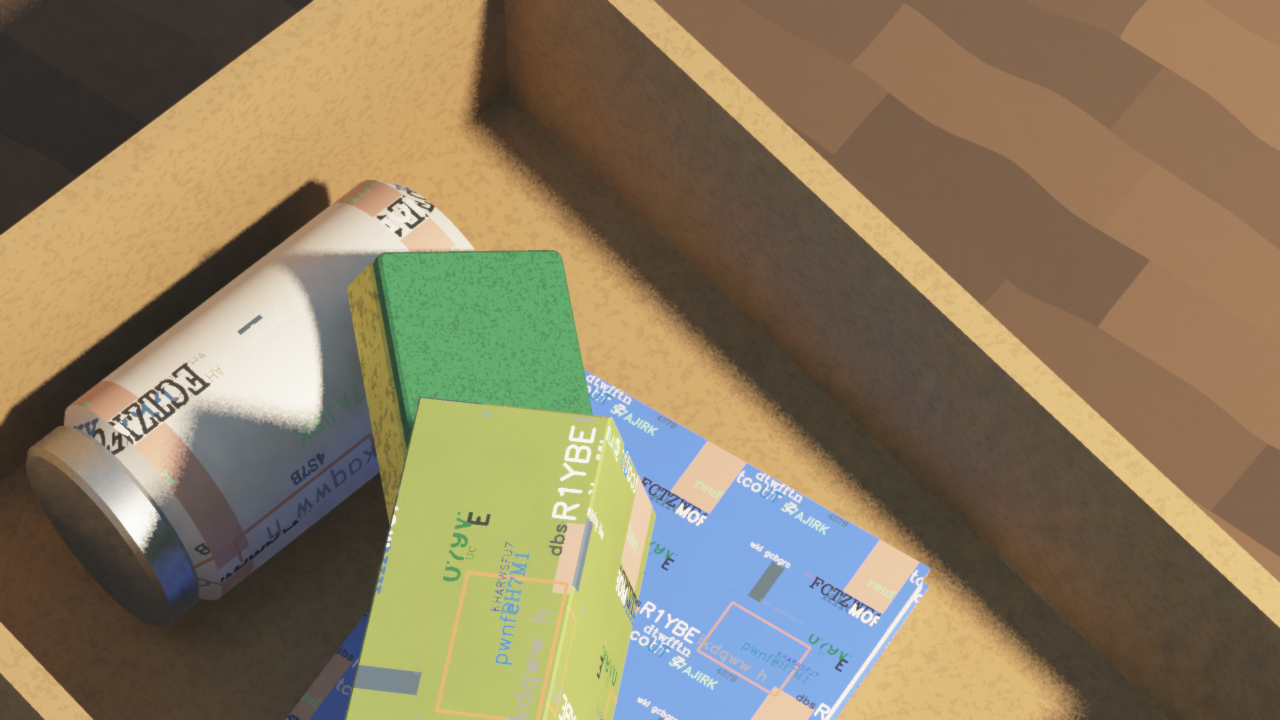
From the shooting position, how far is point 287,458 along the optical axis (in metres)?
1.848

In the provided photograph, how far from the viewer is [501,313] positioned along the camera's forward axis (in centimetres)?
183.9

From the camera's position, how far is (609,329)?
6.368 ft

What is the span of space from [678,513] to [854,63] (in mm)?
189

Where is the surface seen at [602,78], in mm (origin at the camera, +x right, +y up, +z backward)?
(-12, 91, -1910)

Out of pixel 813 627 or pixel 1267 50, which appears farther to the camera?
pixel 1267 50

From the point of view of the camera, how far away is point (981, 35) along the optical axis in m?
1.998

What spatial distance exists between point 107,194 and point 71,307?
51 mm

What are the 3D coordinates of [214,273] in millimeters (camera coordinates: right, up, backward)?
(-138, 28, -1922)

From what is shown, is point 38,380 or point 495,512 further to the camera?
point 38,380

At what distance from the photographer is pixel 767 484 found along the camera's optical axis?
1.898 metres

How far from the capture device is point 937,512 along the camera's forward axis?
1907 mm

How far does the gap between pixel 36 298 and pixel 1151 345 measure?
0.367m

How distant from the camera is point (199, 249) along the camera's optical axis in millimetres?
1903

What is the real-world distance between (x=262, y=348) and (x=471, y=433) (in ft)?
0.443

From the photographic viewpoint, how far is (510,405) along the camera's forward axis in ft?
5.997
